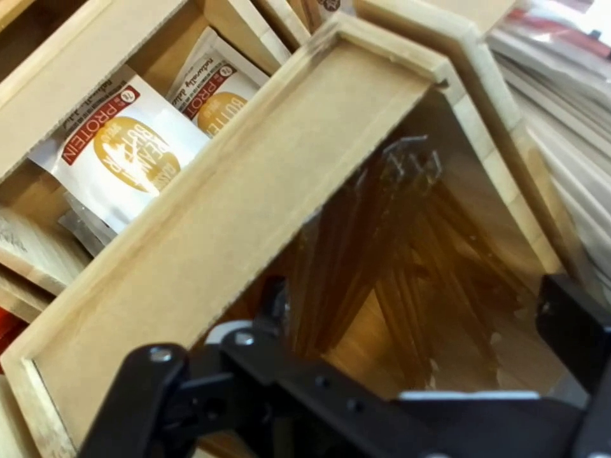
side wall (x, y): (503,182)
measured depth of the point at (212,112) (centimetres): 25.8
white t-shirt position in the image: No white t-shirt visible.
